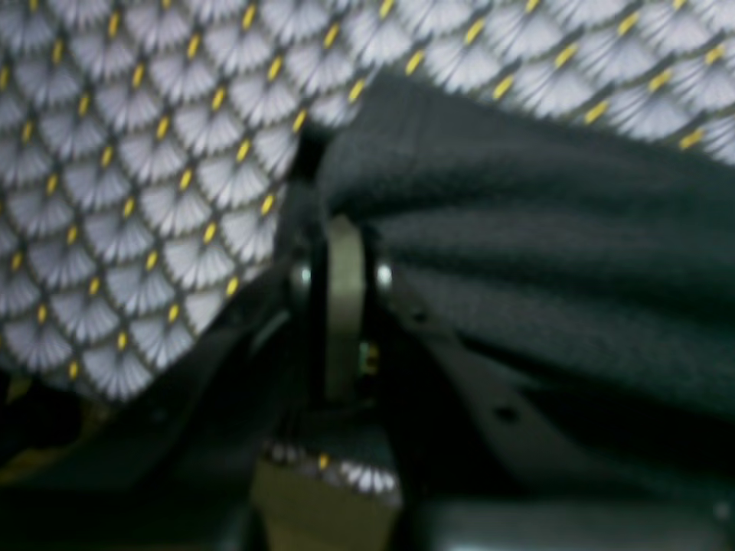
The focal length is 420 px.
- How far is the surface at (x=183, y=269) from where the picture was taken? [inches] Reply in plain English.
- The depth is 7.0 inches.
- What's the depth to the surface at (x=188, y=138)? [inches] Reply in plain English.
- Its depth is about 7.1 inches.
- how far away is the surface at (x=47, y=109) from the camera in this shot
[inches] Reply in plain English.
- 7.0 inches or so.
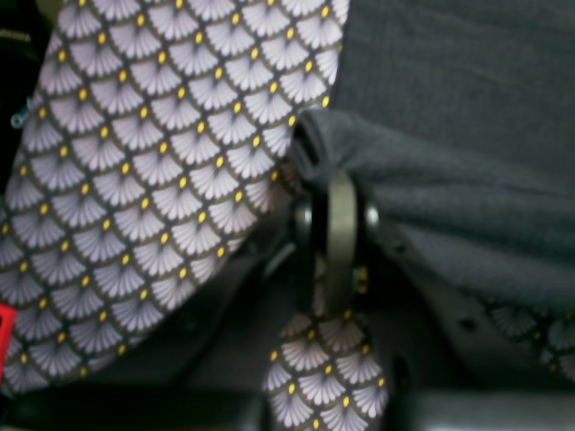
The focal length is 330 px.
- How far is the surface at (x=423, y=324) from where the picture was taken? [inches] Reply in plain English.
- The depth is 2.5 inches.
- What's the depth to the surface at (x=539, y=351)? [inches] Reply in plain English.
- Its depth is about 8.3 inches.
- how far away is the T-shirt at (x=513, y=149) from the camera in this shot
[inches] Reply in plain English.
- 8.6 inches or so.
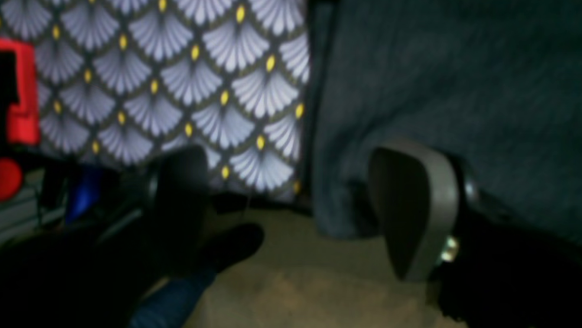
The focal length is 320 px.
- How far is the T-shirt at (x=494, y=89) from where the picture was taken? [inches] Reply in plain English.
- The depth is 5.3 inches.
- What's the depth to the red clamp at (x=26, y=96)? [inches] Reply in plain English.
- Its depth is about 7.1 inches.
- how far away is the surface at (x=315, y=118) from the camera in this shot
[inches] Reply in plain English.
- 6.0 inches or so.
